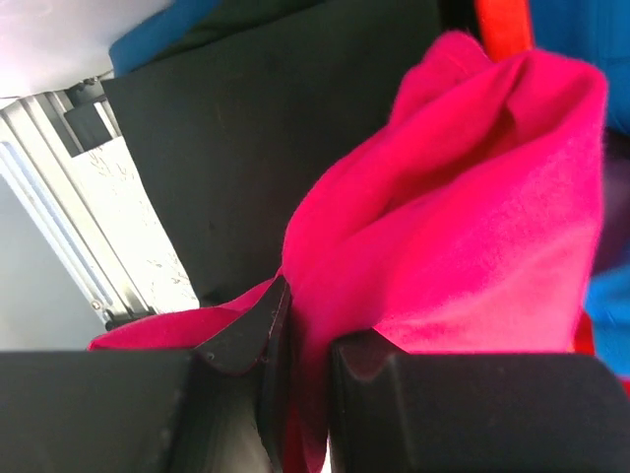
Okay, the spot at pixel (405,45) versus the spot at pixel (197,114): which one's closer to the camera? The spot at pixel (405,45)
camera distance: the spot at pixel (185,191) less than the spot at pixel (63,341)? Yes
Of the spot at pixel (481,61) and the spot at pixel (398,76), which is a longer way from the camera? The spot at pixel (398,76)
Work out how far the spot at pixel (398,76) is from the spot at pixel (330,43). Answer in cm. Approx. 3.4 centimeters
